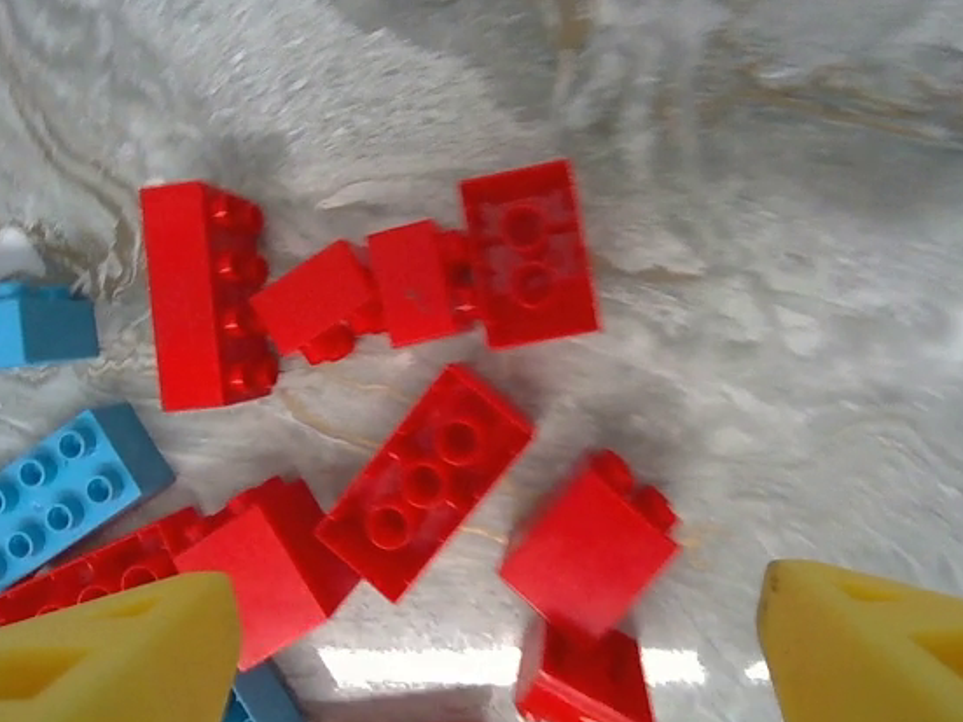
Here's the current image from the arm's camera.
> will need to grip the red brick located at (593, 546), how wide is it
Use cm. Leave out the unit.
4.6
